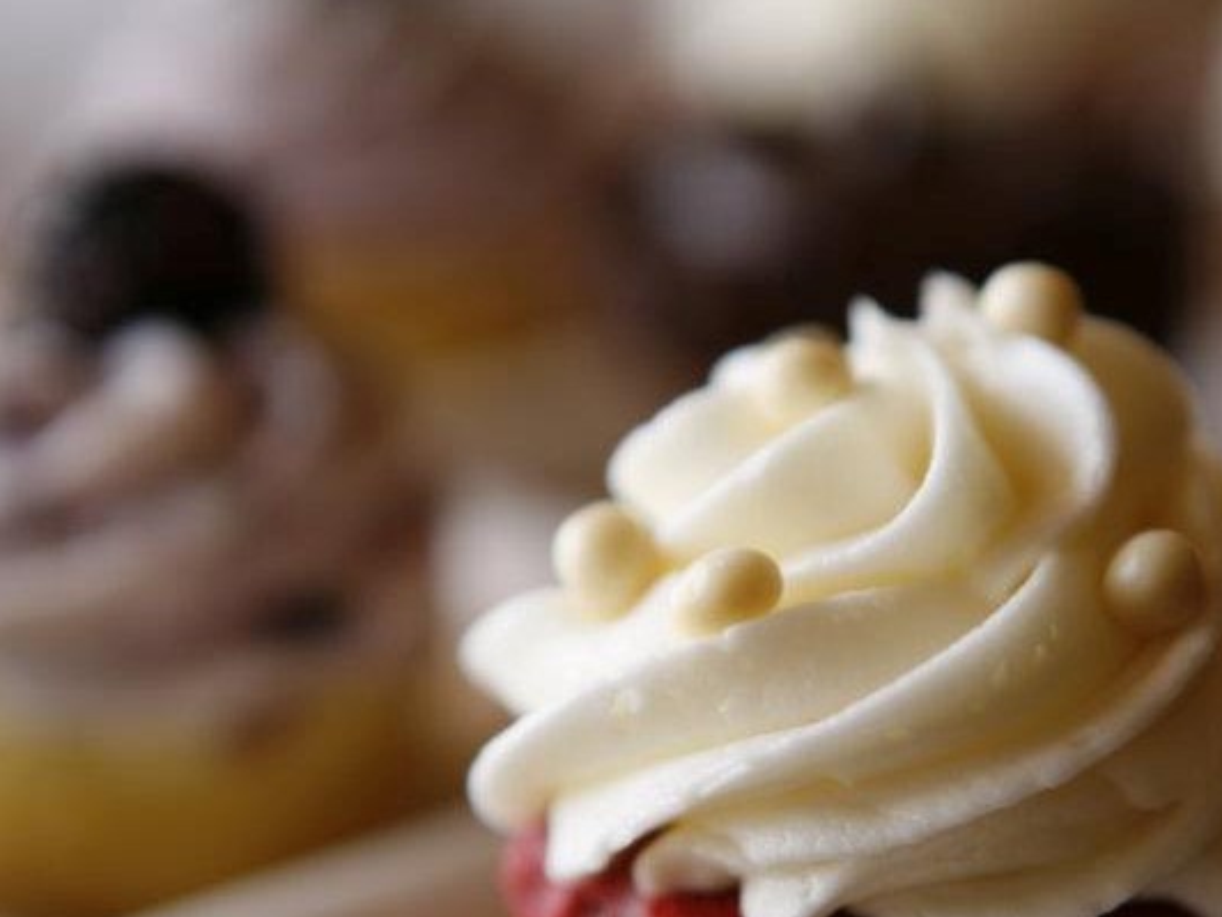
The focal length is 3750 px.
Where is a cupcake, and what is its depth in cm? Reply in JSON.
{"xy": [906, 798], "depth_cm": 20.4}
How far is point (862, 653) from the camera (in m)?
0.205
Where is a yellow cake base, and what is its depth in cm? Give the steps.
Pixel: (432, 295)
Edges: (297, 297), (575, 295)
Apparent span = sqrt((575 - 297)**2 + (297 - 295)**2) = 278 px
Real span ~ 2.8 cm
Depth = focal length * real span / apparent span = 3750 * 2.8 / 278 = 37.8 cm
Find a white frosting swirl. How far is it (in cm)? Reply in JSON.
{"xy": [933, 656], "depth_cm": 20.6}
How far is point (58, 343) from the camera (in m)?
0.274
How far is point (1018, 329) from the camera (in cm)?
21.8
